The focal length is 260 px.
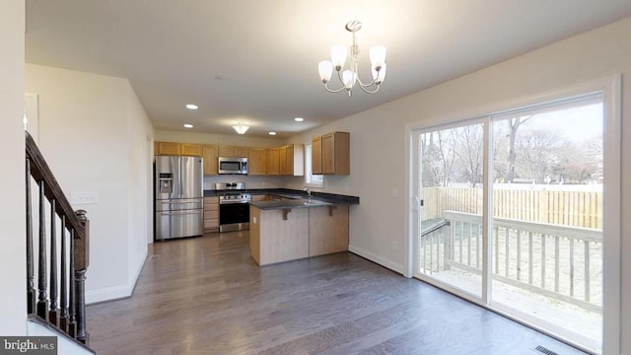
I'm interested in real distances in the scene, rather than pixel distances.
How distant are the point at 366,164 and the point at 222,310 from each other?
2.90m

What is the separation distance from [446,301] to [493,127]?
193cm

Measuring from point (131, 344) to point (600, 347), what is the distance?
3.69m

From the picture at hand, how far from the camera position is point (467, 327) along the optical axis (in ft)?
7.86

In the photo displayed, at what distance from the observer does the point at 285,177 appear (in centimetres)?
769

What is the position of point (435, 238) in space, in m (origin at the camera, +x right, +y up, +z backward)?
(1.58, -0.80, -3.48)

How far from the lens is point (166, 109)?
430 cm

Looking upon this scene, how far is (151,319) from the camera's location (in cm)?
249

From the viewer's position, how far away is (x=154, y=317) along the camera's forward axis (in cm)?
254

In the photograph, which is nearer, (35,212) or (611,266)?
(611,266)

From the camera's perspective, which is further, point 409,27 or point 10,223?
point 409,27

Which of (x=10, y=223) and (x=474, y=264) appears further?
(x=474, y=264)

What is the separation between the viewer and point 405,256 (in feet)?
11.8

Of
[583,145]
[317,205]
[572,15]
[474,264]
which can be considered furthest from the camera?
[317,205]

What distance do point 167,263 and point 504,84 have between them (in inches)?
192

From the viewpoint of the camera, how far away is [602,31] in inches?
76.3

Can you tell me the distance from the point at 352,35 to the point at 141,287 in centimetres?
360

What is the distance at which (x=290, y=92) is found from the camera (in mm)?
3416

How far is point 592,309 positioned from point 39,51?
529 cm

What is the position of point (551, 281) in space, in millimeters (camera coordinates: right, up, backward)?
(2245, -989, -2508)

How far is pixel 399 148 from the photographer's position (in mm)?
3699

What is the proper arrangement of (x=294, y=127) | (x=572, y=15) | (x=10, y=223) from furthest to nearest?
(x=294, y=127), (x=572, y=15), (x=10, y=223)

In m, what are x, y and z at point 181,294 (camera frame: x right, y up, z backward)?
(-1.52, -1.33, -3.01)
